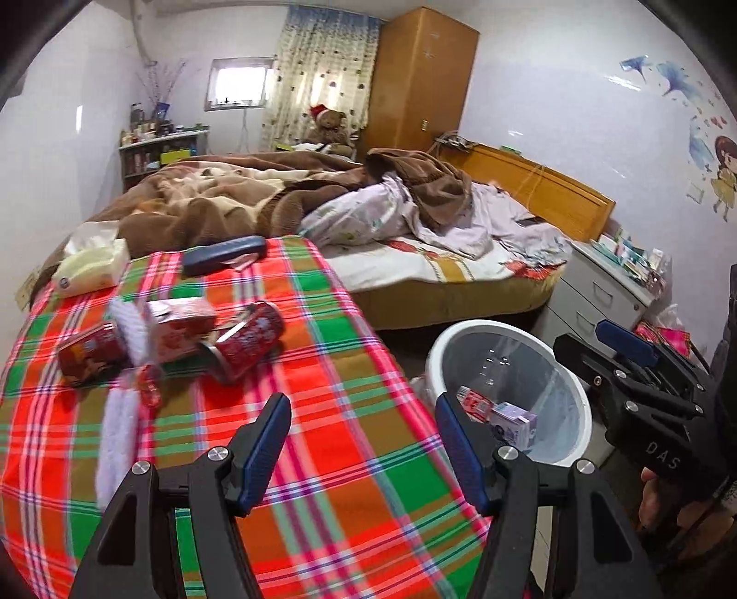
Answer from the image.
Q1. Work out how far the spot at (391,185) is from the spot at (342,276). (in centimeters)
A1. Around 45.5 centimeters.

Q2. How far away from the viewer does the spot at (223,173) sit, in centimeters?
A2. Around 89.2 centimeters.

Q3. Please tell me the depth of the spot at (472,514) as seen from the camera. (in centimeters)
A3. Around 18.2 centimeters.

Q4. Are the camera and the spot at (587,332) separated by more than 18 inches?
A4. Yes.

